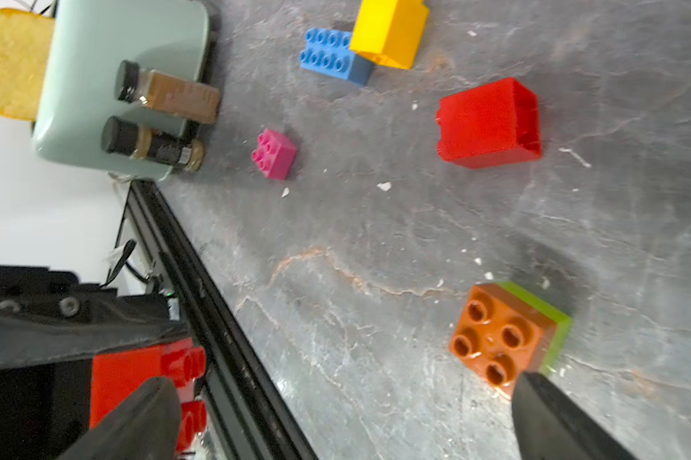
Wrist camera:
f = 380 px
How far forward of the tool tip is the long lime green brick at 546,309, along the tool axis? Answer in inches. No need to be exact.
3 in.
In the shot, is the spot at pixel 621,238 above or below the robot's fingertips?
Above.
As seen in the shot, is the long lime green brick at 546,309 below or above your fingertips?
Above.
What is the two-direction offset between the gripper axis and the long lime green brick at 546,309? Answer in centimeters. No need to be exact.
Right by 9 cm, down by 4 cm.
